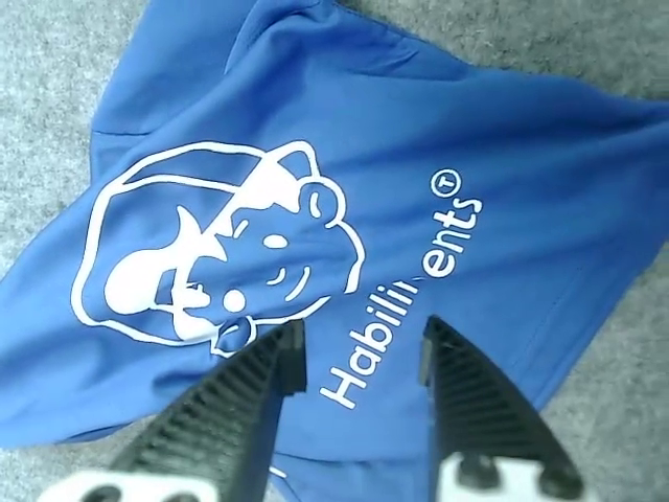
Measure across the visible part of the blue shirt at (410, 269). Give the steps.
Real span ~ 24.8 cm
Endpoints: (70, 205), (611, 308)
Span in pixels = sqrt((611 - 70)**2 + (308 - 205)**2) = 551 px
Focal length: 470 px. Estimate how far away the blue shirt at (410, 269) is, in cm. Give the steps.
Distance from the camera = focal length * real span / span in pixels = 470 * 24.8 / 551 = 21.2 cm
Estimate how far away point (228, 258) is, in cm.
21.9
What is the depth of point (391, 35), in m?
0.20
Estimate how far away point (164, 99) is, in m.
0.21
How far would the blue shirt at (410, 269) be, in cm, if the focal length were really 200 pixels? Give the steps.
Distance from the camera = focal length * real span / span in pixels = 200 * 24.8 / 551 = 9.0 cm
